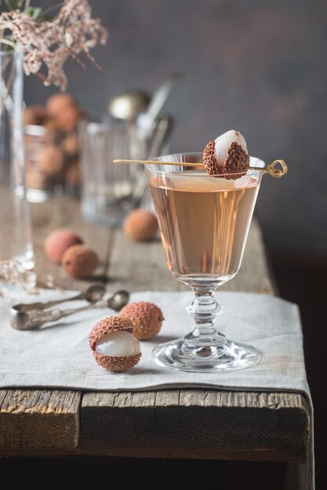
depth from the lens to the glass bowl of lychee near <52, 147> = 1377mm
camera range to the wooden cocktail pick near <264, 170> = 806mm
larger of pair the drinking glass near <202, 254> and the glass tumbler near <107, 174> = the drinking glass
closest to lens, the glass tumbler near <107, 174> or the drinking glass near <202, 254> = the drinking glass
